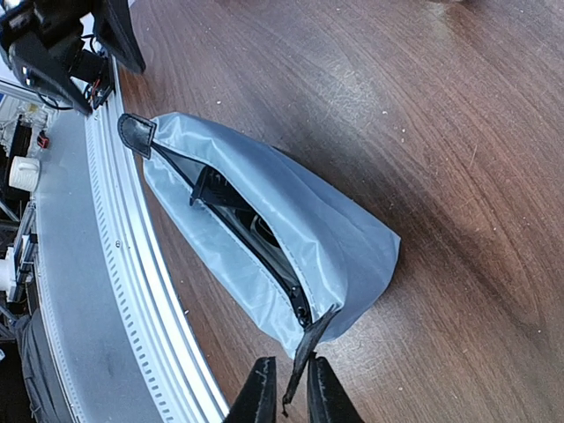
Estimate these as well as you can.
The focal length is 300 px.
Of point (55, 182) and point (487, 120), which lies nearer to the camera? Out of point (55, 182) and point (487, 120), closest to the camera is point (487, 120).
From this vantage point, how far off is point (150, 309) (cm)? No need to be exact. In this image, the depth of point (150, 309) is roughly 32 centimetres.
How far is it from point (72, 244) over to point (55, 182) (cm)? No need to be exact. Going straight from point (72, 244) to point (55, 182) covers 22 centimetres.
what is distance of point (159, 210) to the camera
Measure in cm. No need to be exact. Point (159, 210) is at a depth of 34 centimetres.
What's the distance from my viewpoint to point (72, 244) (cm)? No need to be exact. From the lens, point (72, 244) is about 46 centimetres away.
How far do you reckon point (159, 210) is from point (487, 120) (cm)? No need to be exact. Measured point to point, point (159, 210) and point (487, 120) are 35 centimetres apart.
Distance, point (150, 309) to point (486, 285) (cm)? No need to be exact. The real-world distance between point (150, 309) and point (486, 285) is approximately 35 centimetres.
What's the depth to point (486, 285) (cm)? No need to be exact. Point (486, 285) is at a depth of 17 centimetres.
